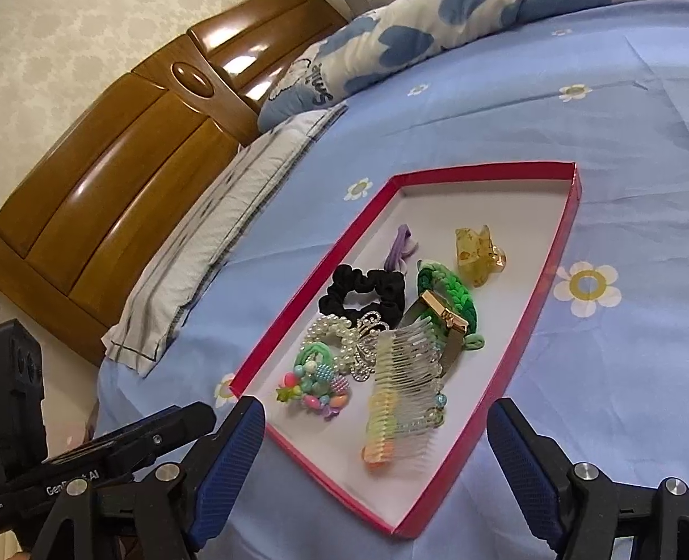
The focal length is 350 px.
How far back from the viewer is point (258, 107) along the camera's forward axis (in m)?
1.123

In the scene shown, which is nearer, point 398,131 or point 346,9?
point 398,131

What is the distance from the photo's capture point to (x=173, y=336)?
0.531m

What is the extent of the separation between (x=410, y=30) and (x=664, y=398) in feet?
2.914

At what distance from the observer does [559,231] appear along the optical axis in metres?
0.196

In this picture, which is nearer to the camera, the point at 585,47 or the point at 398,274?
the point at 398,274

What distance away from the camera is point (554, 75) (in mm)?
365

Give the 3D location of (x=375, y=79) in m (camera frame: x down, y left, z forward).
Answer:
(-0.531, -0.070, 0.811)

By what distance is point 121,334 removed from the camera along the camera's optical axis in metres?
0.658

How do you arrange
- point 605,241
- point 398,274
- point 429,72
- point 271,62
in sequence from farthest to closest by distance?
point 271,62, point 429,72, point 398,274, point 605,241

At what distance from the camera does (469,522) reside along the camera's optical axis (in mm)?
135

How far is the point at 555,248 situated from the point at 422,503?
0.172 m

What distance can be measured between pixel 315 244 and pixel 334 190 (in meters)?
0.124

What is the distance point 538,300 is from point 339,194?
361 mm

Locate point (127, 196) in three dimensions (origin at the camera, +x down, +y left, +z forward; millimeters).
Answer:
(-253, 630, 855)

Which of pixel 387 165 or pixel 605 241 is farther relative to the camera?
pixel 387 165

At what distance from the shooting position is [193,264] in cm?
60.9

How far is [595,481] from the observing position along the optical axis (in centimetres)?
5.7

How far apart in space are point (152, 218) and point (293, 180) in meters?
0.504

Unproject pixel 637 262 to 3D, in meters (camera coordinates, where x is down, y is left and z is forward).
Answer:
(-0.016, -0.186, 0.166)

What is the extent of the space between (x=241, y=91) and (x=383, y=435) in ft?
4.086

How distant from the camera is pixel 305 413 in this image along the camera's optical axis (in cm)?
25.5

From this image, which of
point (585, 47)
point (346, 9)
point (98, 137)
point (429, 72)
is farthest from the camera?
point (346, 9)
